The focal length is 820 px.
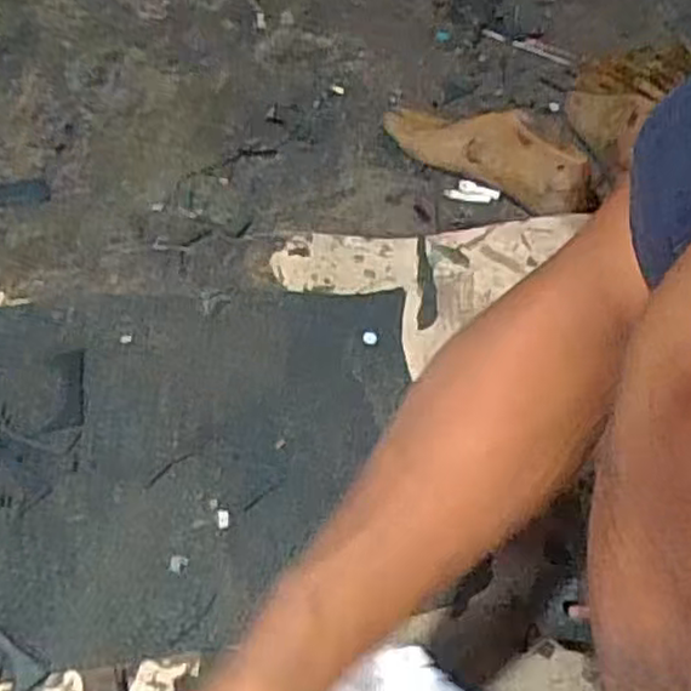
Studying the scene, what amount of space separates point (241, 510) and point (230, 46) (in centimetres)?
56.5

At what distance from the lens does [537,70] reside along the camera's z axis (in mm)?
984

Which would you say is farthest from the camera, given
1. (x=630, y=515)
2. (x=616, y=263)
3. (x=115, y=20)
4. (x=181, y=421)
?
(x=115, y=20)

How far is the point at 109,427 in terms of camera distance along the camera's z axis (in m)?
0.62

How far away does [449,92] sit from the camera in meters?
0.95

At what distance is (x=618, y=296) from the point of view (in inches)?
13.31

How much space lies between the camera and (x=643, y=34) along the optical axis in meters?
1.06

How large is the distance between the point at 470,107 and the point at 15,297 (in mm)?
541

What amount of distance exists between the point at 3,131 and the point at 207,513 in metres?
0.46

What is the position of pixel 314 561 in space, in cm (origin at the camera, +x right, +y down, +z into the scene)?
(-1.3, 9.2, 35.0)

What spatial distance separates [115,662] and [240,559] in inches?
4.01

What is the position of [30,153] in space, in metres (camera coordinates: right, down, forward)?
(-0.300, -0.184, 0.806)

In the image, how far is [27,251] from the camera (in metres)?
0.72

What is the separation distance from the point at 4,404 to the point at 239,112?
0.39 m

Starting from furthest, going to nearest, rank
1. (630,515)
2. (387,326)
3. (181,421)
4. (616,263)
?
(387,326)
(181,421)
(616,263)
(630,515)

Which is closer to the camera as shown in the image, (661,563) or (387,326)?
(661,563)

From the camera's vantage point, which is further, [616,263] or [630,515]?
[616,263]

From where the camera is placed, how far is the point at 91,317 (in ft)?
2.19

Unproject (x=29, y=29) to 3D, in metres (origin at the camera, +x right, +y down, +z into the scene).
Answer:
(-0.347, -0.348, 0.931)

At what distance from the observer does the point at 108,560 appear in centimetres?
57.0

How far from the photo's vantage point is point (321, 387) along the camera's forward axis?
2.156ft

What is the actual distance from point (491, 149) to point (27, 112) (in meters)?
0.47

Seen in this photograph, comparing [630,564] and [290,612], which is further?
[290,612]
